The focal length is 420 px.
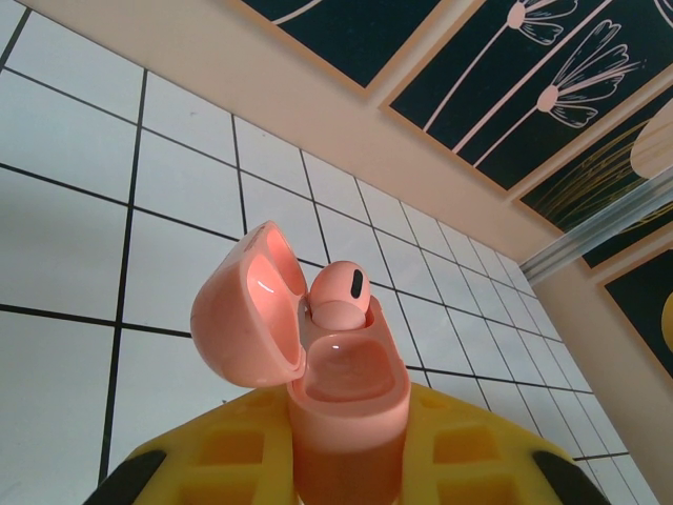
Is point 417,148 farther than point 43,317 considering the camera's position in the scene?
Yes

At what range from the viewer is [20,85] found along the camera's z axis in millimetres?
308

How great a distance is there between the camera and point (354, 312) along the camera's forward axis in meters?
0.093

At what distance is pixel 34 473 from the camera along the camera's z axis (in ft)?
0.604

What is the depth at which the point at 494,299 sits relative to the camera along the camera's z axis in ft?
2.258

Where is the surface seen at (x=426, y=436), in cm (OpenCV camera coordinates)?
(1.5, 2.9, 6.7)

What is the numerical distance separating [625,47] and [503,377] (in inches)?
18.03

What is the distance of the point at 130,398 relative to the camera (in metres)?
0.229

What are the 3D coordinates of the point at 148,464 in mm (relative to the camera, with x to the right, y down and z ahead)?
(-27, 31, 61)

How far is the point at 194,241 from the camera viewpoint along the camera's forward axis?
12.95 inches

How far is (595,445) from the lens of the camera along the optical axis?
606mm

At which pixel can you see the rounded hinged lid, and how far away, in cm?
(247, 310), 6.5 cm

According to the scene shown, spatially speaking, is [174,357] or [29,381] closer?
[29,381]

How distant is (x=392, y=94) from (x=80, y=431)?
467 millimetres

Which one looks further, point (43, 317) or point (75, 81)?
point (75, 81)

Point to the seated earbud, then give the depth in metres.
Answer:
[339, 293], 0.095 metres

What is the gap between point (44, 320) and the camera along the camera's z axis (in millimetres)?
224

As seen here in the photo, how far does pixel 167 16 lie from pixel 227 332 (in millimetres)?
432

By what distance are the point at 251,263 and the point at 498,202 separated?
73.4 cm
